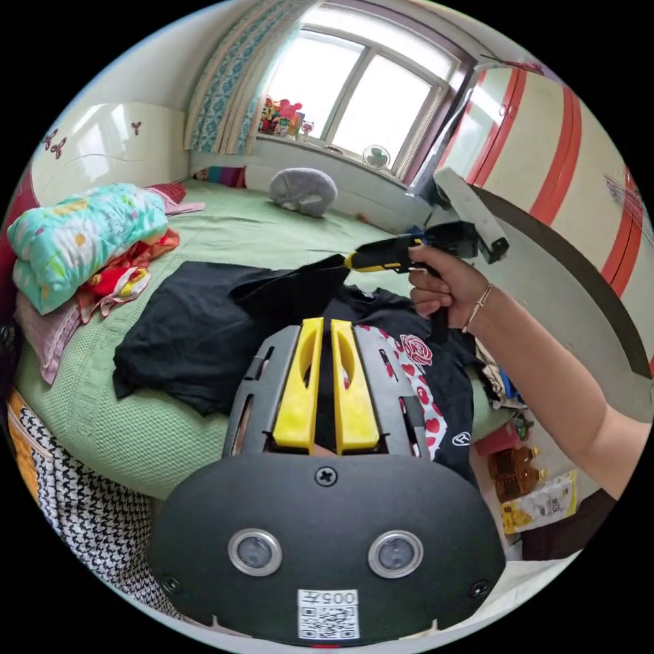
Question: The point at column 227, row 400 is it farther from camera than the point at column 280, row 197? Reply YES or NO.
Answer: NO

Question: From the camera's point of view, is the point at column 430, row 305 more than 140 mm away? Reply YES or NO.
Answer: YES

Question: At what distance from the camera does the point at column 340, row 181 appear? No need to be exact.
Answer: approx. 1430 mm

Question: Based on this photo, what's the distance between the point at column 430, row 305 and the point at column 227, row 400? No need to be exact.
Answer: approx. 343 mm

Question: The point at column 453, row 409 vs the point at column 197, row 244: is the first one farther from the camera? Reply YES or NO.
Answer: NO

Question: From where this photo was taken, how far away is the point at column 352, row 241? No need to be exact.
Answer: approx. 1117 mm

